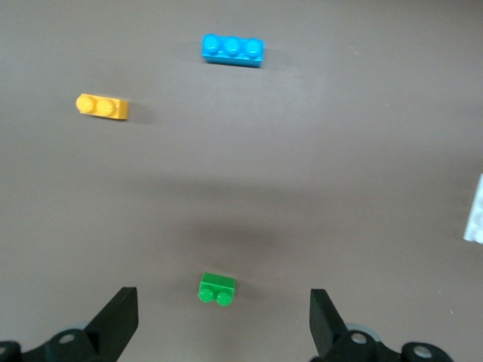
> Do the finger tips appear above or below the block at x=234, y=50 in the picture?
below
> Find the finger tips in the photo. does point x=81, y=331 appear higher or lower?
lower
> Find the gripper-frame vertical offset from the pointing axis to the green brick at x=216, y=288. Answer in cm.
down: 15.6
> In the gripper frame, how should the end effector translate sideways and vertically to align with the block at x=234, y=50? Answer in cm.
left: 0.5 / up: 23.8
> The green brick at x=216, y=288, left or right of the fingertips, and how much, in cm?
left: 3.9
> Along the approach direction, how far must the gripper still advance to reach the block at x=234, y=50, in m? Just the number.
0.297
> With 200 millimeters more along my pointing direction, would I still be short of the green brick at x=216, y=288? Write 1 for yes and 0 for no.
1
